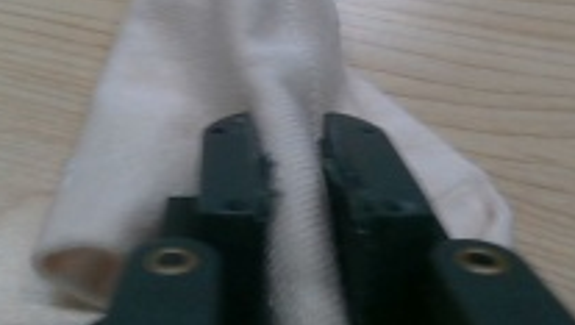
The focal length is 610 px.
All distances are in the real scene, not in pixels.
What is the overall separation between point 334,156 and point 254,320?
0.027m

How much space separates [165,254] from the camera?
0.070m

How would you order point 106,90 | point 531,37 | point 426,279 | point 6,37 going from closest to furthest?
point 426,279 < point 106,90 < point 6,37 < point 531,37

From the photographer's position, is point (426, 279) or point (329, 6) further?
point (329, 6)

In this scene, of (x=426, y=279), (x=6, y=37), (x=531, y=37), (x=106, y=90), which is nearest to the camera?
(x=426, y=279)

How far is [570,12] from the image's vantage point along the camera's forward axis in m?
0.158

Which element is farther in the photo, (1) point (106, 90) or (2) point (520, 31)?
(2) point (520, 31)

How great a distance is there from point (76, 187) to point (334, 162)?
0.038 meters

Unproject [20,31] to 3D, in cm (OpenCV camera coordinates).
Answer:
(-5.9, -2.9, 12.8)

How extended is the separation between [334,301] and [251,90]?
0.036 metres

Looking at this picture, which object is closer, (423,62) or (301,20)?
(301,20)

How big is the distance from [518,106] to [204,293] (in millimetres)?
100

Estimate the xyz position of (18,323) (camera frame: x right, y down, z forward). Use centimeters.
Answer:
(-4.4, 2.6, 9.5)

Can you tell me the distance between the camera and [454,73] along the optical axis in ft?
0.463

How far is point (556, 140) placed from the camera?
136 mm

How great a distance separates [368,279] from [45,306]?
0.165 feet

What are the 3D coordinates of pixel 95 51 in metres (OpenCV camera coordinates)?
(-0.041, -0.024, 0.126)

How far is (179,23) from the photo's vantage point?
108 millimetres

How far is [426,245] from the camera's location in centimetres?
7.5

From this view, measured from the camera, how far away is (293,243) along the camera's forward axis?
8.3 cm

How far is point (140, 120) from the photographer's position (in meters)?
0.095

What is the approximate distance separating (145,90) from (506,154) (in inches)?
3.06

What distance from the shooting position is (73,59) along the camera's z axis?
12.6 centimetres
